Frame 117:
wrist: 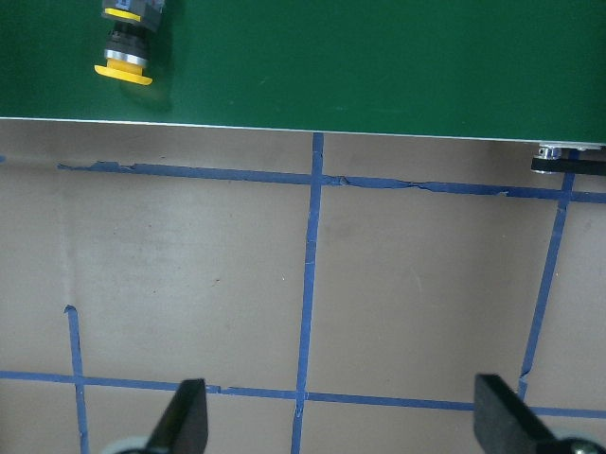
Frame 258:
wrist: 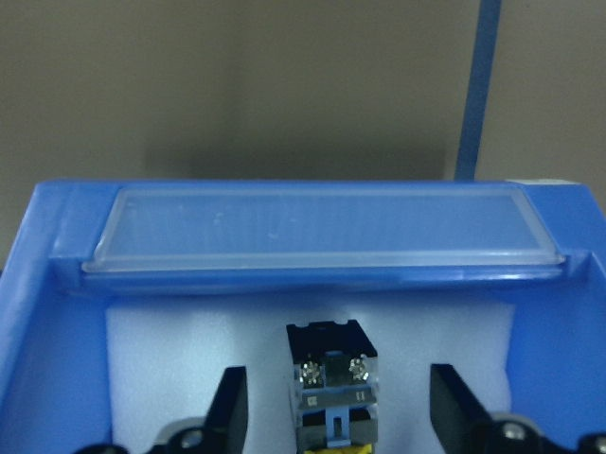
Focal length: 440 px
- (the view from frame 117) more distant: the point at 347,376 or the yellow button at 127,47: the point at 347,376
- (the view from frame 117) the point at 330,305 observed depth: 45 centimetres
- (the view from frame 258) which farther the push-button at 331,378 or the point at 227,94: the point at 227,94
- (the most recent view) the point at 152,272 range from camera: 13 centimetres
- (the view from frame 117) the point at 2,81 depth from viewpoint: 33 centimetres
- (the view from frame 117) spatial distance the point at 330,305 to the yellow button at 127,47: 29 centimetres
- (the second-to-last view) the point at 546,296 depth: 45 centimetres
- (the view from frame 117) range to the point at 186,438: 12 centimetres
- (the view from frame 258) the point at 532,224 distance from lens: 15 centimetres
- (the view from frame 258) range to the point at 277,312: 18 centimetres
